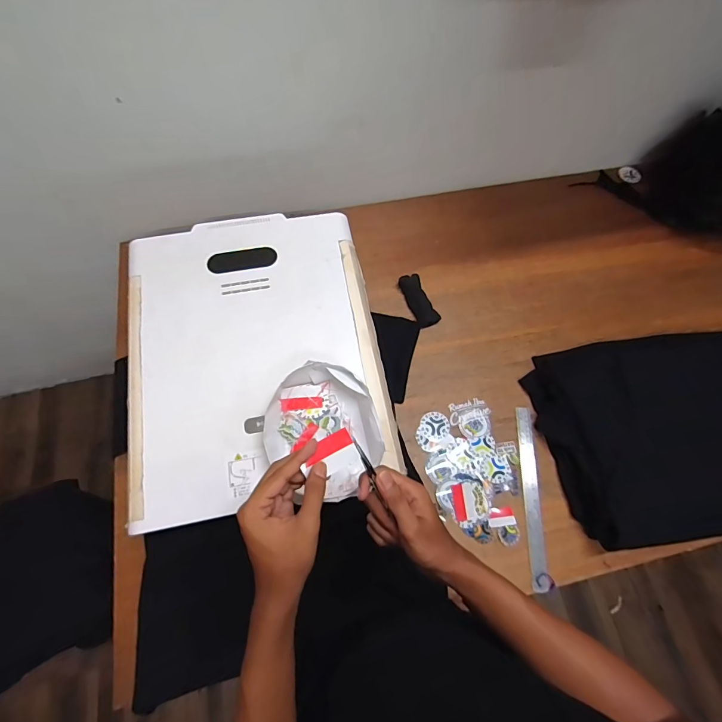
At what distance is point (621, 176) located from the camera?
3.380 feet

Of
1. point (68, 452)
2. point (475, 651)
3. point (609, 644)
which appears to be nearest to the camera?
point (475, 651)

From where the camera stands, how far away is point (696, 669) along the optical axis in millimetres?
1345

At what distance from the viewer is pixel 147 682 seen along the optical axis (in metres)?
0.582

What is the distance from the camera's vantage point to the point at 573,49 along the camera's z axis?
89.4cm

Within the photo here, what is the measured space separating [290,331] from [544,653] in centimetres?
52.4

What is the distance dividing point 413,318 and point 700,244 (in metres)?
0.723

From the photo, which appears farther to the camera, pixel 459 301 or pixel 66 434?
pixel 66 434

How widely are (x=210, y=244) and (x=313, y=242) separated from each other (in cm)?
18.9

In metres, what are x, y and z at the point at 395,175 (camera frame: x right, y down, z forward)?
(0.092, -0.491, 1.016)

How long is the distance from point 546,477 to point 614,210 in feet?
2.350

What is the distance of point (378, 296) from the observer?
87.7cm

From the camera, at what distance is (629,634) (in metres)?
1.349

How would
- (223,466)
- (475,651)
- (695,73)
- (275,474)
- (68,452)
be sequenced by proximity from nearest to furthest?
(275,474) → (475,651) → (223,466) → (695,73) → (68,452)

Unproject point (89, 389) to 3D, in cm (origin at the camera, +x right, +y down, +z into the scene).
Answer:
(-121.6, 12.7, 172.4)

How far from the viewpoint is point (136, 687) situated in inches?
23.12

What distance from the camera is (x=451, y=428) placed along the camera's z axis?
771 millimetres

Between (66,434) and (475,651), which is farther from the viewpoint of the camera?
(66,434)

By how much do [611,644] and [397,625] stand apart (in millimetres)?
1355

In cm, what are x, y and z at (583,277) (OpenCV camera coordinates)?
(52.9, -19.9, 91.4)

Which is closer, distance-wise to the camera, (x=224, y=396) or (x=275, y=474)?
(x=275, y=474)

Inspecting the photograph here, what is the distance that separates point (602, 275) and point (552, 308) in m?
0.164

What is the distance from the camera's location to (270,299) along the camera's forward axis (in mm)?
668
